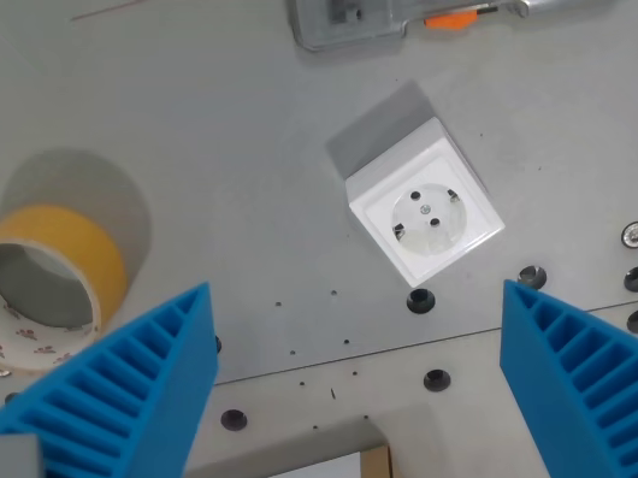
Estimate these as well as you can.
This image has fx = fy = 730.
Is the white socket more than 10 cm in width?
Nope.
